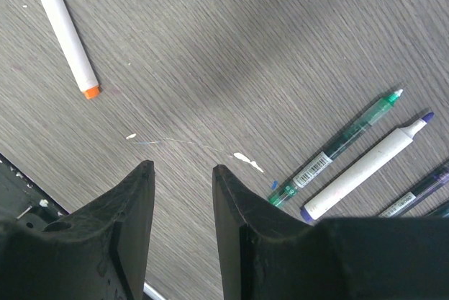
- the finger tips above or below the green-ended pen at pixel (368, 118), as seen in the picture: Below.
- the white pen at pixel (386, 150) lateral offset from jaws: Right 13.7 centimeters.
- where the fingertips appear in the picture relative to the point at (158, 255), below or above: Above.
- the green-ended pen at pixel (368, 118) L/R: Right.
